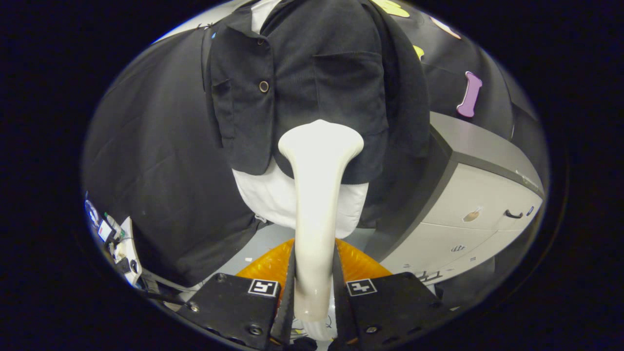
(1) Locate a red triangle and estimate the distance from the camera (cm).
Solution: not in this picture
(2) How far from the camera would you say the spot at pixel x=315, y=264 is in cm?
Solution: 10.4
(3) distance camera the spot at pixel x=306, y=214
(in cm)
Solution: 12.7
